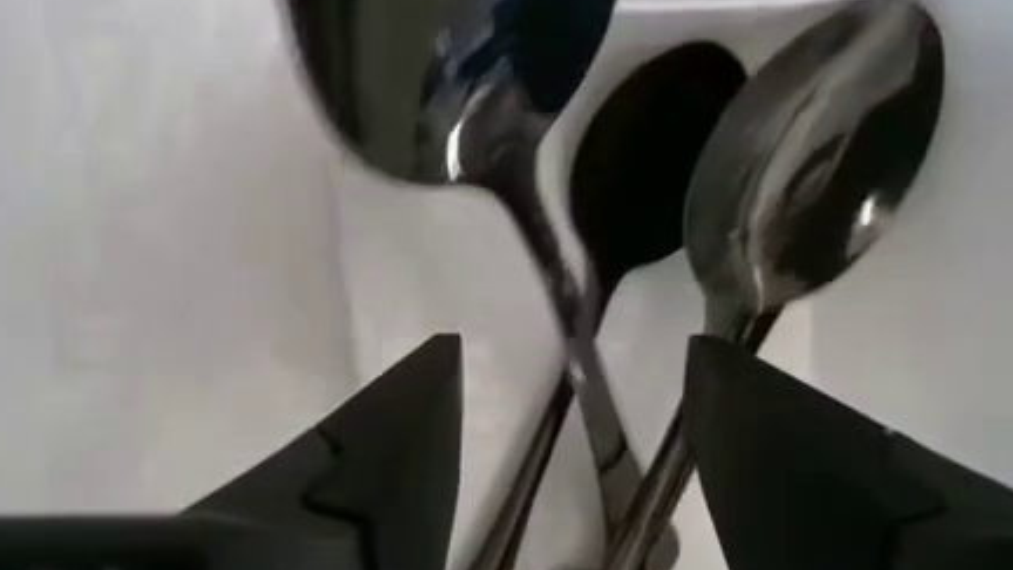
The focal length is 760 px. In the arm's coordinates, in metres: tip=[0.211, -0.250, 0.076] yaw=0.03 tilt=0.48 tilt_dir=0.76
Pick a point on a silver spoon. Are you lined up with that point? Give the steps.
Silver spoon: at (814, 151)
Going straight down, the gripper lands at: (442, 305)
Offset right in the image ≈ 0.061 m
Offset up in the image ≈ 0.033 m
Image right, in the arm's axes = (cos(yaw), sin(yaw)) = (cos(0.03), sin(0.03)) = (1.000, 0.030)
Image up, in the arm's axes = (-sin(yaw), cos(yaw)) = (-0.030, 1.000)
Move = offset right × image right + offset up × image up = 0.061 × (1.000, 0.030) + 0.033 × (-0.030, 1.000) = (0.060, 0.035) m
Goal = tip + move = (0.211, -0.250) + (0.060, 0.035) = (0.271, -0.215) m
Length of the move = √(0.060² + 0.035²) = 0.069 m
Lined up (within 0.02 m)? 0.069 ≥ 0.02, so no
